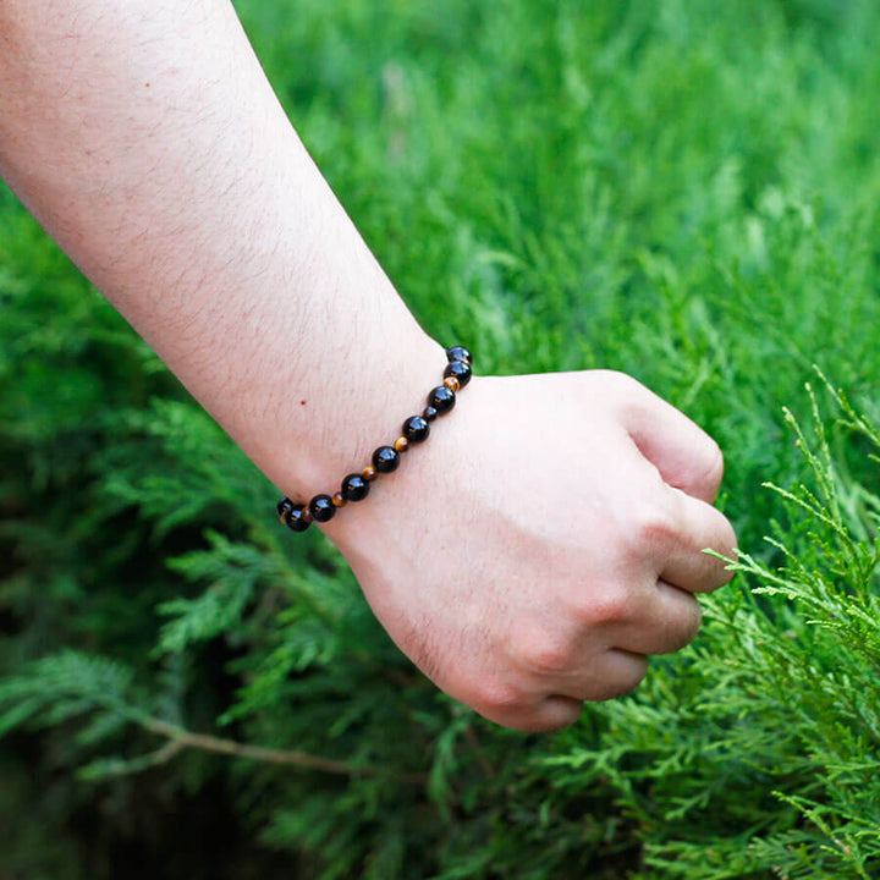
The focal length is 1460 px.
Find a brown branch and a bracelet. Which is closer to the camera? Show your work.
Brown branch: pixel (268, 754), depth ≈ 57.0 cm
Bracelet: pixel (383, 454), depth ≈ 38.2 cm
Comparison: 38.2 < 57.0
Answer: bracelet
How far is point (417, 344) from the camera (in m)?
0.398
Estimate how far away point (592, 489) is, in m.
0.375
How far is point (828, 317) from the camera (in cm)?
48.4
